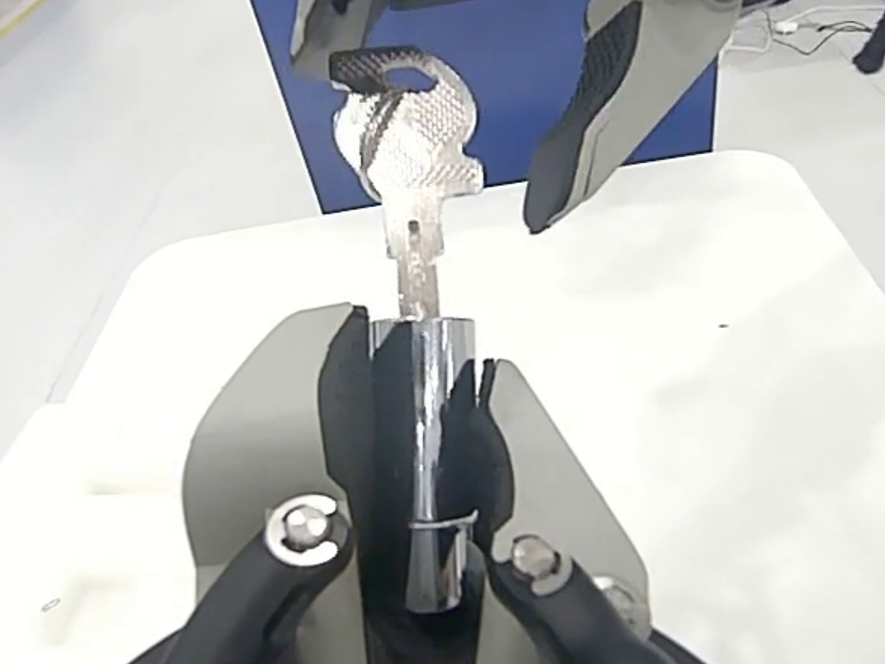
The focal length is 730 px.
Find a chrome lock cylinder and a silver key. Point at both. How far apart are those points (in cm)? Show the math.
Chrome lock cylinder: pixel (431, 473), depth ≈ 11.2 cm
Silver key: pixel (413, 162), depth ≈ 11.8 cm
Offset in the image plane ≈ 5.0 cm
Depth offset = 11.8 − 11.2 = 0.6 cm
Straight-line distance = √(offset in the image plane² + depth offset²) = √(5.0² + 0.6²) = 5.0 cm
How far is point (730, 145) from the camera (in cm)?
174.5
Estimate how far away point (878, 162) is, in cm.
158.1
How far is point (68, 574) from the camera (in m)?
0.40
